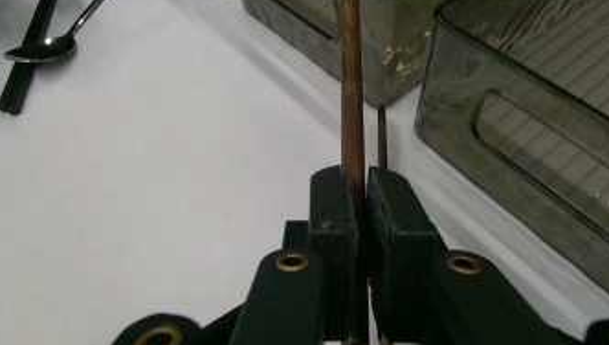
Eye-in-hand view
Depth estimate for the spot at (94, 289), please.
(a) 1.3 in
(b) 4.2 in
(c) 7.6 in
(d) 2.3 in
(c)
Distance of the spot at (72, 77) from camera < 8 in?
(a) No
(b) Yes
(a)
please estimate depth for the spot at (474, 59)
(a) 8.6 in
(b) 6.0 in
(b)
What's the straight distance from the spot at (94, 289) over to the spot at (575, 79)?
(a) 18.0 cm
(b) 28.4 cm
(b)
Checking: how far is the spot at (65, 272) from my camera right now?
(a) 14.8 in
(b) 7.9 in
(b)
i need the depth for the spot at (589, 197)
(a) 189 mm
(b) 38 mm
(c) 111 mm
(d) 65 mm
(a)
